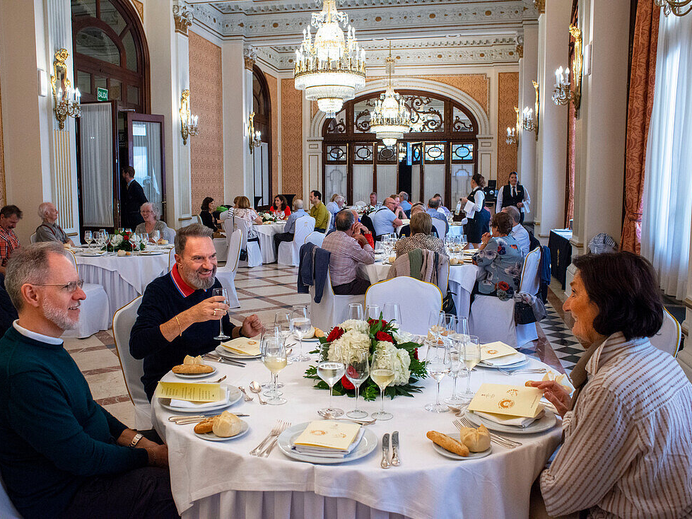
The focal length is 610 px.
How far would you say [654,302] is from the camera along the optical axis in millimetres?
1759

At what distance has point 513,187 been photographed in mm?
11434

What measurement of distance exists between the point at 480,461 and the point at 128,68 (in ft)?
35.4

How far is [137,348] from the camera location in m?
2.66

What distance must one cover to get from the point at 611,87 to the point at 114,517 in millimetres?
6397

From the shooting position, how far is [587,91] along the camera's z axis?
6.86 metres

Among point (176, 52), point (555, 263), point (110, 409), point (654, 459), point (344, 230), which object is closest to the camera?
point (654, 459)

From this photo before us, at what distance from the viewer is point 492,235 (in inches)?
231

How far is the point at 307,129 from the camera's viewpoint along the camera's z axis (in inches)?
718

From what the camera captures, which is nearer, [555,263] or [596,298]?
[596,298]

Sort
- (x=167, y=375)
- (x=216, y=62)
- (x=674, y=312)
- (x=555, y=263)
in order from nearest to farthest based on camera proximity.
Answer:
(x=167, y=375) < (x=674, y=312) < (x=555, y=263) < (x=216, y=62)

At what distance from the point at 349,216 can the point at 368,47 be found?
1276cm

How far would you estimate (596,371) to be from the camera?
69.7 inches

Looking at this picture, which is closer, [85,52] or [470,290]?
[470,290]

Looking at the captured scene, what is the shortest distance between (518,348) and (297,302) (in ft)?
10.5

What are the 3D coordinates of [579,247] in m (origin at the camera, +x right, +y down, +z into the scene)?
(2.80, -0.15, 7.33)

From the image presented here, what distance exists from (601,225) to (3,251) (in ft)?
20.8

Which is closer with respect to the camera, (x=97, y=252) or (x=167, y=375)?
(x=167, y=375)

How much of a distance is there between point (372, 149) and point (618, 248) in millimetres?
12785

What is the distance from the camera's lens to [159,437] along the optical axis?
2471mm

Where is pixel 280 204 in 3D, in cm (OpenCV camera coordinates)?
(-148, -124, 1362)

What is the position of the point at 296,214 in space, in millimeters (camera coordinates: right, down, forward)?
(-907, -822, 11056)

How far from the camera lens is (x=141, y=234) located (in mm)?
7513
